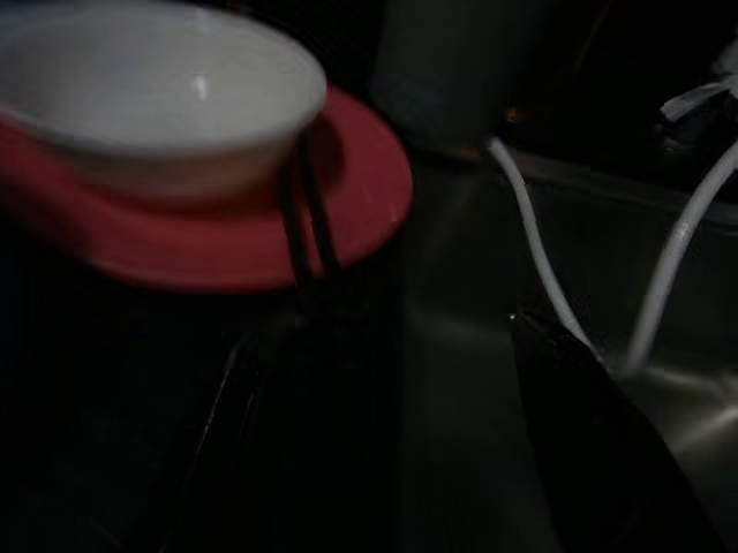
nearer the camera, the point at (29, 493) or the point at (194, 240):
point at (29, 493)
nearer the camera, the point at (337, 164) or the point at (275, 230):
point at (275, 230)
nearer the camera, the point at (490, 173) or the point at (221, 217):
point at (221, 217)
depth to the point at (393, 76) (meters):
0.342
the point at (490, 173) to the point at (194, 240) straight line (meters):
0.253
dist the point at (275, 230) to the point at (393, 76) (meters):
0.186
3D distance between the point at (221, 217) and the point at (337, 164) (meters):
0.079
